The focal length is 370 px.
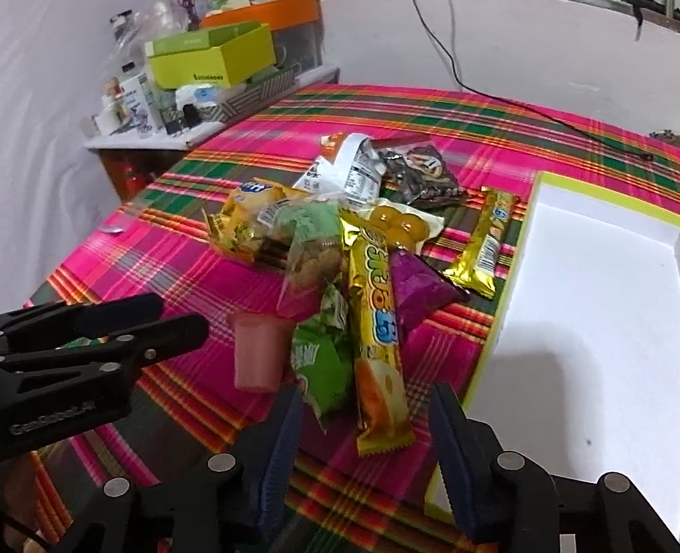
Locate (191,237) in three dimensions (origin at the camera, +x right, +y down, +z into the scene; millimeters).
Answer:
(-149, -40, 344)

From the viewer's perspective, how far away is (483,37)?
621 mm

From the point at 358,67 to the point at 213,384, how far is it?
891 millimetres

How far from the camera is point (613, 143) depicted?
14.98 inches

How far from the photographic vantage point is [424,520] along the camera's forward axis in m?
0.142

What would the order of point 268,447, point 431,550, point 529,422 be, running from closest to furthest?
point 268,447, point 431,550, point 529,422

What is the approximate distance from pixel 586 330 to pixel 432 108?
0.429 m

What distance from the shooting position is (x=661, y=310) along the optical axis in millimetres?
187

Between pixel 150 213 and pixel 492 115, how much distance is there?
19.09 inches

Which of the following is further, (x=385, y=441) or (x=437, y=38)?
(x=437, y=38)

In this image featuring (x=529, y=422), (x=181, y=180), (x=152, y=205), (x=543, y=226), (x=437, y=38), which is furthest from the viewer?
(x=437, y=38)

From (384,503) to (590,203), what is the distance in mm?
280

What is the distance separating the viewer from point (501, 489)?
0.212ft

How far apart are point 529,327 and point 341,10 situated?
0.909m

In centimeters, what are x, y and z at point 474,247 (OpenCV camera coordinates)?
(9.1, -2.1, 23.6)

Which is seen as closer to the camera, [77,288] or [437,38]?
[77,288]

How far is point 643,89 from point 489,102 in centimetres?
37.5

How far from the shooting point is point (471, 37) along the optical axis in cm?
63.5

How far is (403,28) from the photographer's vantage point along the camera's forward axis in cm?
70.8

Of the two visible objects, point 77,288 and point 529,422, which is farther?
point 77,288

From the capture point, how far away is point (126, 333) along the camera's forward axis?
13.8cm

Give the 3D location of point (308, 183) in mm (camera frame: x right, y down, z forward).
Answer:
(-29, -83, 320)

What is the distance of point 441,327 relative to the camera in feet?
0.722
